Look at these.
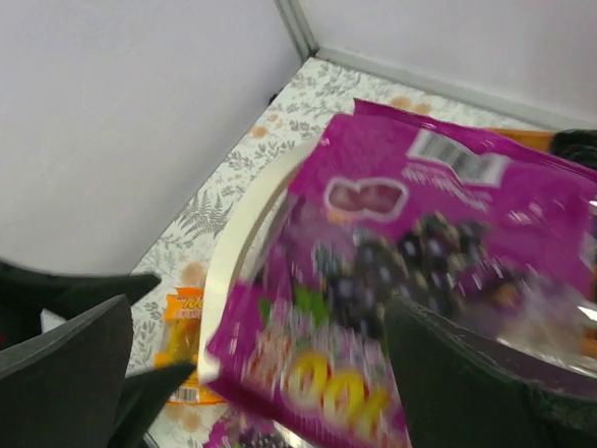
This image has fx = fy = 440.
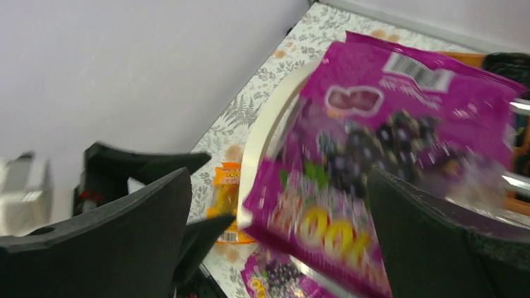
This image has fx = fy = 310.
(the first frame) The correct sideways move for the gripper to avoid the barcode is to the left.
